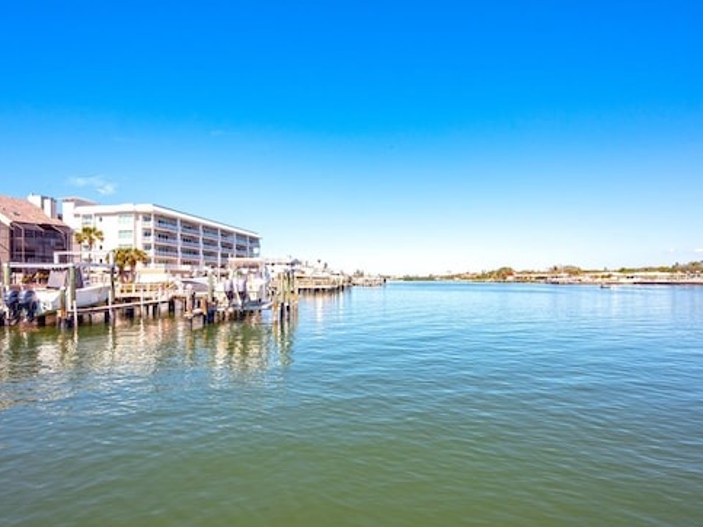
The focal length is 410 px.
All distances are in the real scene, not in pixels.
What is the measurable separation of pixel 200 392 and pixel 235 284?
93.7 feet

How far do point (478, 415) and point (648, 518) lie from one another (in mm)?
5873

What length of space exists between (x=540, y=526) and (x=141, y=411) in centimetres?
1230

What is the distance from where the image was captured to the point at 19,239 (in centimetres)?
5738

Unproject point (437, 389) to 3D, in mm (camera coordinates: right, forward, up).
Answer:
(3516, 16293, -5173)

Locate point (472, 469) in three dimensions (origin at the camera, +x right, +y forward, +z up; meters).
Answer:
(2.88, 9.40, -4.92)

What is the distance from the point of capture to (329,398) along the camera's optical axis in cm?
1520

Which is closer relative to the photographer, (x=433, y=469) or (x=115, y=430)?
(x=433, y=469)

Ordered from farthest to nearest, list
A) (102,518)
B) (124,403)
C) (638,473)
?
(124,403) → (638,473) → (102,518)

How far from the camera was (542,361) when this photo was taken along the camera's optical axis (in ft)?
70.5

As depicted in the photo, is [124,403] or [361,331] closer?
[124,403]

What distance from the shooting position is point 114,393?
15.8 m

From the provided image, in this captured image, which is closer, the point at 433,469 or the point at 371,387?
the point at 433,469

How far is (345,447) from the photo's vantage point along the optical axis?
35.2 ft

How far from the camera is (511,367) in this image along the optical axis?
66.1ft

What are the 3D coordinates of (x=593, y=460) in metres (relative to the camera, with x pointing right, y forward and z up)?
(6.02, 9.72, -4.93)

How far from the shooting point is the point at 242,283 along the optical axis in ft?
146

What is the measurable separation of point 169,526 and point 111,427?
6.24 metres

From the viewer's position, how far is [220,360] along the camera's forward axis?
22326mm

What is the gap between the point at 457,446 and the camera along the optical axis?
1073cm

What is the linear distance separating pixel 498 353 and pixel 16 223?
64.1 m

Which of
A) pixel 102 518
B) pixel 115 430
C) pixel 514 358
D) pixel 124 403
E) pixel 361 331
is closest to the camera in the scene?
pixel 102 518

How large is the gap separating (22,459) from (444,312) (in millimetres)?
48103
